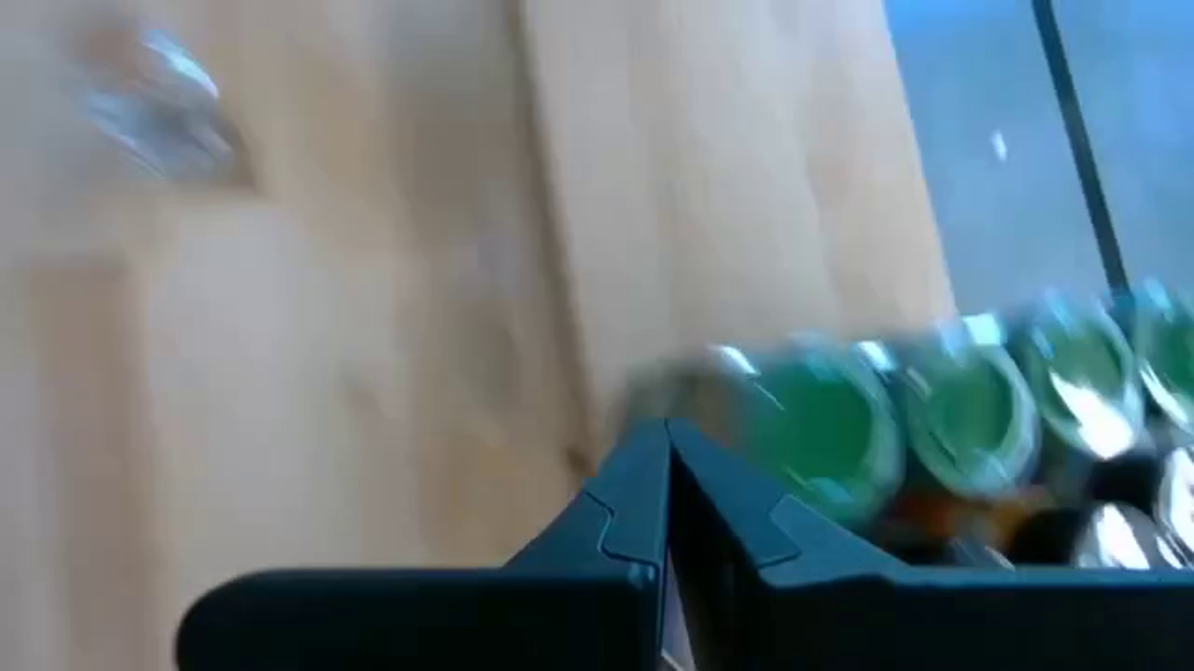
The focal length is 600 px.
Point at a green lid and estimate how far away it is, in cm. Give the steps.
Position in the image: (814, 431)
Opposite edges: (759, 366), (896, 487)
Size in pixels = sqrt((896 - 759)**2 + (487 - 366)**2) = 183 px
Actual size ~ 4.5 cm
Depth = focal length * actual size / size in pixels = 600 * 4.5 / 183 = 14.8 cm
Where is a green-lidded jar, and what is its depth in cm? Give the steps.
Position in the image: (1071, 351)
Opposite edges: (1059, 300), (1100, 461)
Size in pixels = sqrt((1100 - 1059)**2 + (461 - 300)**2) = 166 px
Actual size ~ 4.8 cm
Depth = focal length * actual size / size in pixels = 600 * 4.8 / 166 = 17.3 cm
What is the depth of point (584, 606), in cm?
3.4
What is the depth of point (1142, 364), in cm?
18.3
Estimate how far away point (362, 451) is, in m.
0.256
